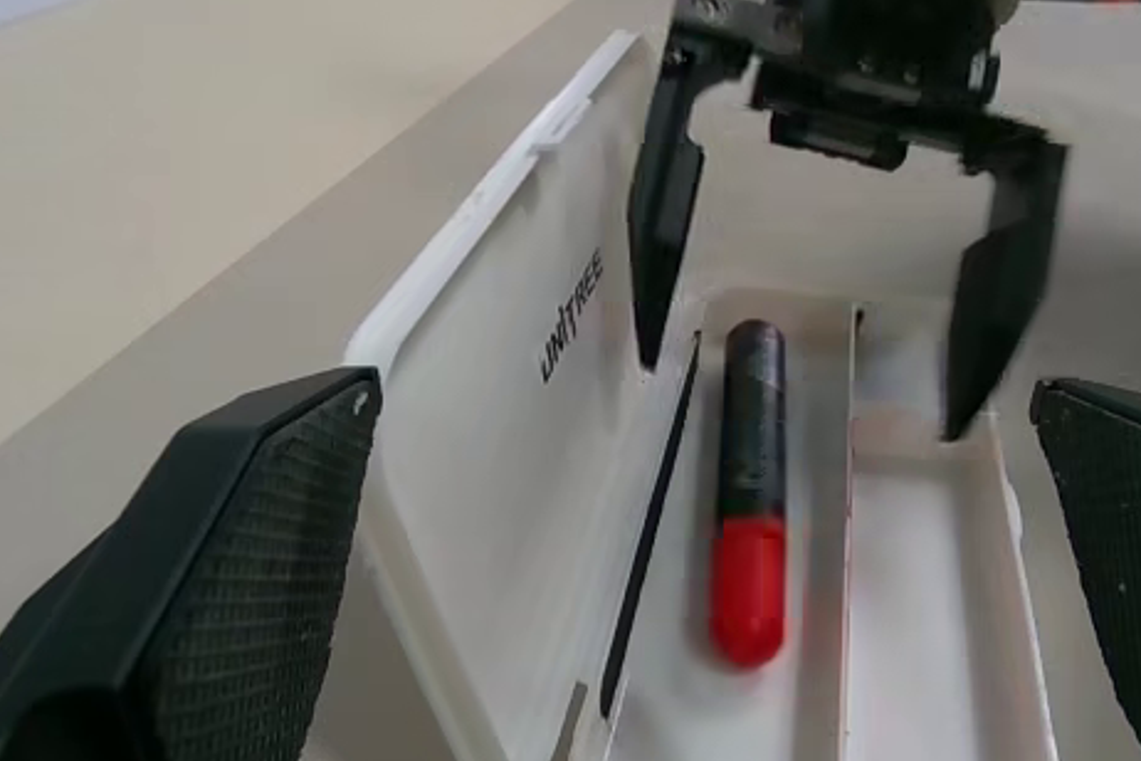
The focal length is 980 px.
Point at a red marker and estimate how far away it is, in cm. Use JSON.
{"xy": [749, 492], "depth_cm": 24.3}
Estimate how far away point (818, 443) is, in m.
0.274
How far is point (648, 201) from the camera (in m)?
0.219
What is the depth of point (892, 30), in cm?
19.6
